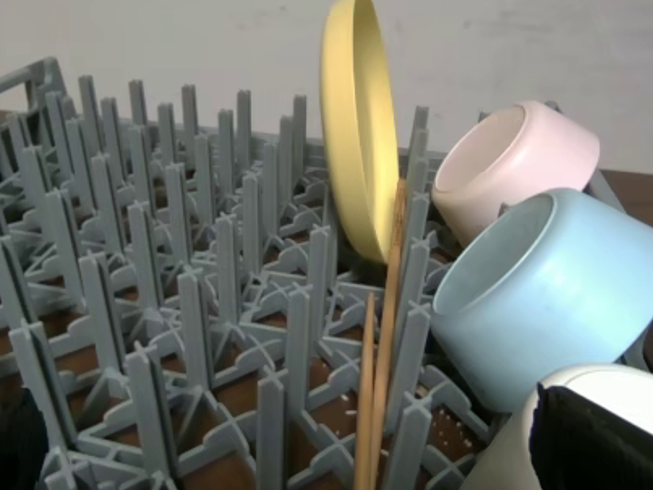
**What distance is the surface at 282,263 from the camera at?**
Roughly 38.2 centimetres from the viewpoint.

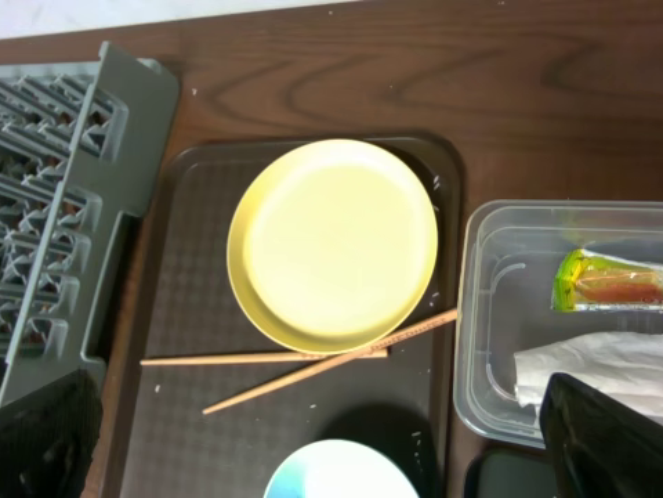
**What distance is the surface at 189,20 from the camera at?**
Roughly 51.6 centimetres from the viewpoint.

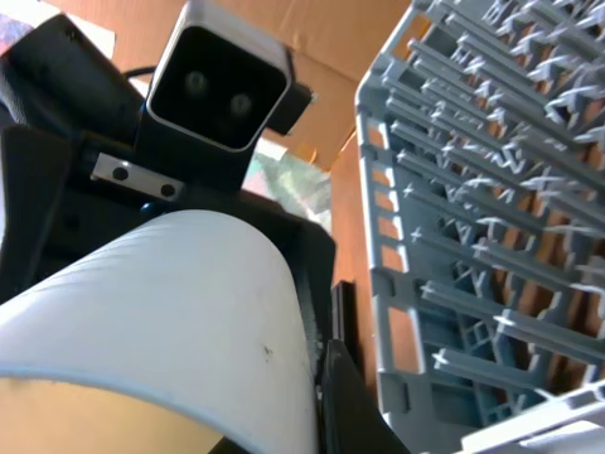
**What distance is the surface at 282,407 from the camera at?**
Roughly 6.5 centimetres from the viewpoint.

